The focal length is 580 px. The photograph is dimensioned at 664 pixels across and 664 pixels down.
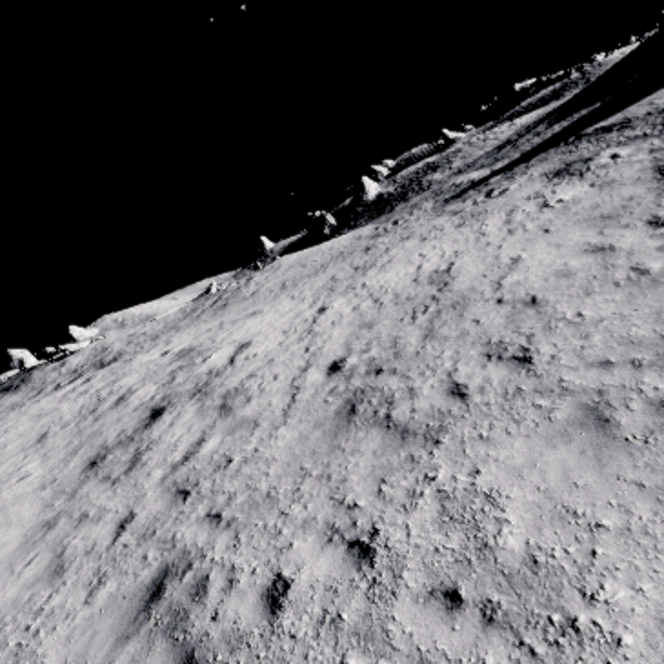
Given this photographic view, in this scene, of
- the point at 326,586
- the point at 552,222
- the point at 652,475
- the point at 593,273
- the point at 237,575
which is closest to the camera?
the point at 652,475

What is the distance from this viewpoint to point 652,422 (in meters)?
6.47

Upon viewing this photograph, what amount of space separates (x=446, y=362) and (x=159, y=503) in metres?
5.43

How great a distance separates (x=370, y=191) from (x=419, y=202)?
3921 cm

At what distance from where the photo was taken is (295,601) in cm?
618

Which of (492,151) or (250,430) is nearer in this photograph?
(250,430)

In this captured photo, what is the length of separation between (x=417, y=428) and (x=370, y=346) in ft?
13.8

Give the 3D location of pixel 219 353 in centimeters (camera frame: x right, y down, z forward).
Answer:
(-368, 71, 1870)

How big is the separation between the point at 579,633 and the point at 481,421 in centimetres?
354

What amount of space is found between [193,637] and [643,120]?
23.2m

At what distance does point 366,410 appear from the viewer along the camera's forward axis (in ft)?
31.8

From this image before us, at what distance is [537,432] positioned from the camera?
717cm

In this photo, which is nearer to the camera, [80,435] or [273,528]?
[273,528]

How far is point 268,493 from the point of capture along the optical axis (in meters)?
8.50

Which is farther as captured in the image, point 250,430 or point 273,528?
point 250,430

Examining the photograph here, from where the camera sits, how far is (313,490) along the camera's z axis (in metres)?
8.10

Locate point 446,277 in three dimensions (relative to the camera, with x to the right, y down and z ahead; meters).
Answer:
(2.84, -1.36, 14.73)

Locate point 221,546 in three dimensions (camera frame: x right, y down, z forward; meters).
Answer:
(-1.50, 2.87, 7.71)

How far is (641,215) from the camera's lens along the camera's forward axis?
41.3 ft

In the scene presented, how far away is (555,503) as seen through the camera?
5962 millimetres

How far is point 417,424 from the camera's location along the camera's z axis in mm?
8549

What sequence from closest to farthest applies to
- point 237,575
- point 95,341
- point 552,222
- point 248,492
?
point 237,575 < point 248,492 < point 552,222 < point 95,341

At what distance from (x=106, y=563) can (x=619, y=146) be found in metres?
19.7
